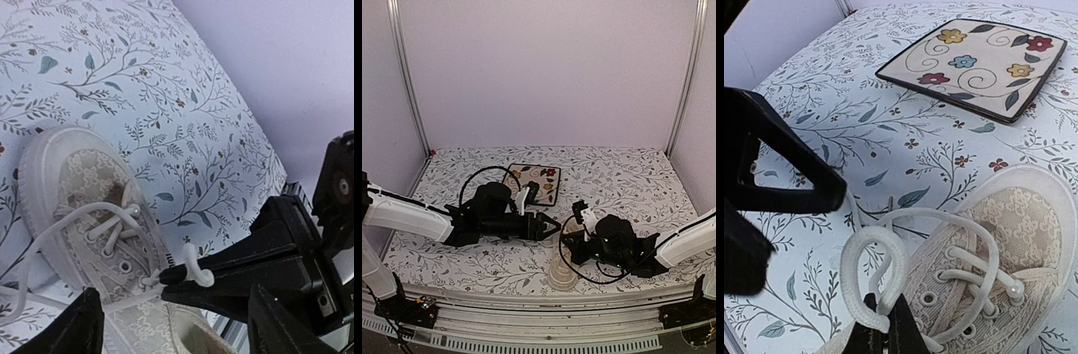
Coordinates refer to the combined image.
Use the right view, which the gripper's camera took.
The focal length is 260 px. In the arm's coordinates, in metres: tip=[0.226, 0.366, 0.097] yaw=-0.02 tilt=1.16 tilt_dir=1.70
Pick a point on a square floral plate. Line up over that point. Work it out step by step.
Square floral plate: pixel (975, 67)
Going straight down, the gripper lands at: (885, 303)
Error right in the picture: about 0.103 m
Error up in the picture: about 0.274 m
Picture right, in the arm's axes = (cos(yaw), sin(yaw)) = (cos(-0.02), sin(-0.02)) = (1.000, -0.020)
Picture up, in the arm's axes = (-sin(yaw), cos(yaw)) = (0.020, 1.000)
Move = error right * picture right + error up * picture up = 0.103 * (1.000, -0.020) + 0.274 * (0.020, 1.000) = (0.108, 0.272) m
Target = tip + move = (0.226, 0.366) + (0.108, 0.272) = (0.334, 0.638) m
Distance to move = sqrt(0.108^2 + 0.272^2) = 0.293 m
Lined up before moving (within 0.02 m)? 0.293 >= 0.02, so no
